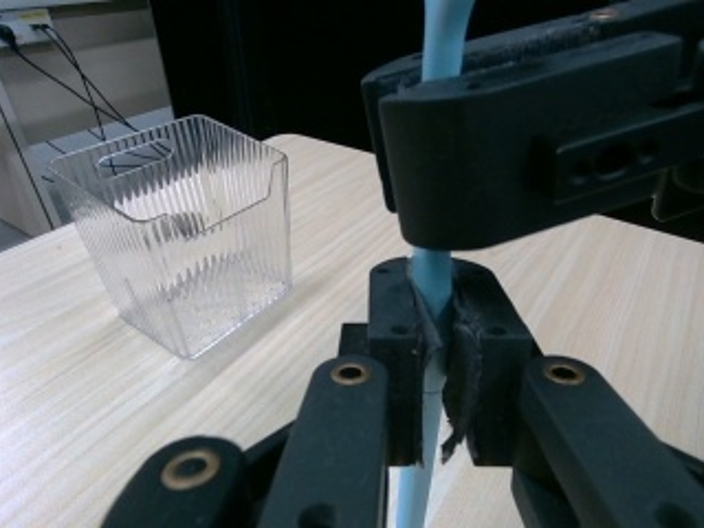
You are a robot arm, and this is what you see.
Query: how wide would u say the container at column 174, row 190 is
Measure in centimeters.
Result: Approx. 13.0 cm.
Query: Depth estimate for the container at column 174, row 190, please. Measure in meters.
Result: Approx. 0.341 m.
